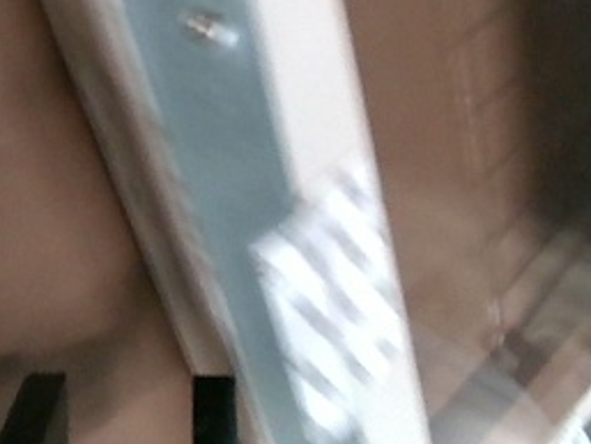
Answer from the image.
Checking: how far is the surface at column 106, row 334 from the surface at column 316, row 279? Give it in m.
0.05
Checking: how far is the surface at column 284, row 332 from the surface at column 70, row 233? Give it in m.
0.04
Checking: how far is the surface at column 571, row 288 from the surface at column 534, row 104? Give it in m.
0.07
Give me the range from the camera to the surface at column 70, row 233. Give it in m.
0.17
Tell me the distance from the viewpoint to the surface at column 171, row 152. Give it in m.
0.13
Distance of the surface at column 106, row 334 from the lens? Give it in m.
0.18
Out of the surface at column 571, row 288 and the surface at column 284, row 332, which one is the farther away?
surface at column 571, row 288
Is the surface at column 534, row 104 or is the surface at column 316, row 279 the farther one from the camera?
surface at column 534, row 104
